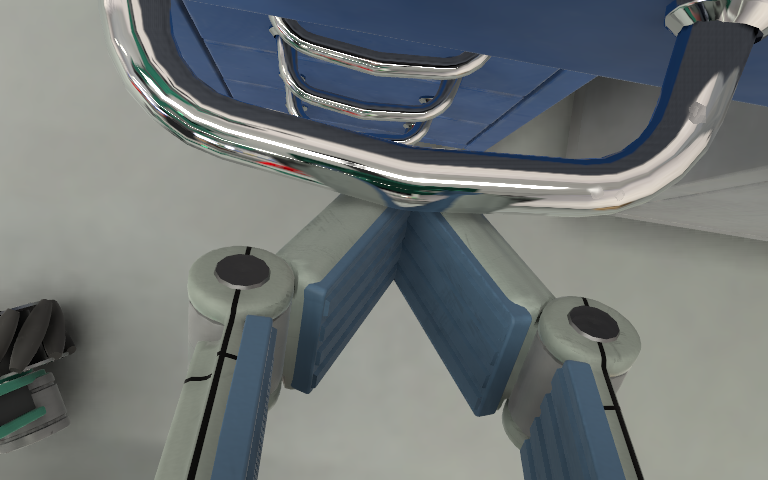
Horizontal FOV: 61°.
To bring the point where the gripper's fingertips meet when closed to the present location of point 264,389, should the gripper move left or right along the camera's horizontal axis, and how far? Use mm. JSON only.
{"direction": "left", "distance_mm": 18}

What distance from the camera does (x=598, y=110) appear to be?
611 millimetres

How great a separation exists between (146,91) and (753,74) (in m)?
0.133

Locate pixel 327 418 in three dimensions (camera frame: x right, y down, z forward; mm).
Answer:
(-57, 181, 658)

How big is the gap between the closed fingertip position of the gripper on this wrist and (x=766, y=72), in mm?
95

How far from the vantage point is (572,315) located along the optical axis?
0.316 feet

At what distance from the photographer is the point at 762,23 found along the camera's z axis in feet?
0.378

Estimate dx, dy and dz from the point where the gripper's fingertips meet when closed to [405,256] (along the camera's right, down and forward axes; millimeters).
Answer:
(0, 2, 0)

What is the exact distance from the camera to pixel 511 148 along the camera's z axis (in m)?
0.686

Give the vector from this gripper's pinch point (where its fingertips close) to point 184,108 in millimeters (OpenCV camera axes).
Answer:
(-37, -23, -20)

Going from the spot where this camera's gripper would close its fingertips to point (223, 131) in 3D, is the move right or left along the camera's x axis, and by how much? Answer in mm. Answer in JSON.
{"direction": "left", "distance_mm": 30}

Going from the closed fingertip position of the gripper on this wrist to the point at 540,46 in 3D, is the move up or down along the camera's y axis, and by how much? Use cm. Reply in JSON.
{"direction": "up", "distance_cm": 4.7}

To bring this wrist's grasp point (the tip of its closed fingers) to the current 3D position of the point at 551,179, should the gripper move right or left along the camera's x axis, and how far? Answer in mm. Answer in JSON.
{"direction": "right", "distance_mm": 25}

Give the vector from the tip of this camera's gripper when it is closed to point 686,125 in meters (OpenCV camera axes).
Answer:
(0.050, -0.021, -0.012)

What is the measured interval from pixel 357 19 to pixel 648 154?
75 millimetres

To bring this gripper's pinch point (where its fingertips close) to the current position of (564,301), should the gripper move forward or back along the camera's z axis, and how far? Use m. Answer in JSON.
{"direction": "back", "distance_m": 0.027}

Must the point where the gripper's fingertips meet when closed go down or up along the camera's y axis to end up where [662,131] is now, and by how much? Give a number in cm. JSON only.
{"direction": "up", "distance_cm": 2.1}

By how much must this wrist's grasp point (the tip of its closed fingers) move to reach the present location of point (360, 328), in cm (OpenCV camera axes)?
(-2.8, 9.0, 53.7)

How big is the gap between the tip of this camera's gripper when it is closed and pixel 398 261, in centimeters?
0.6

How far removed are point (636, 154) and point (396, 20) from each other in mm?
65
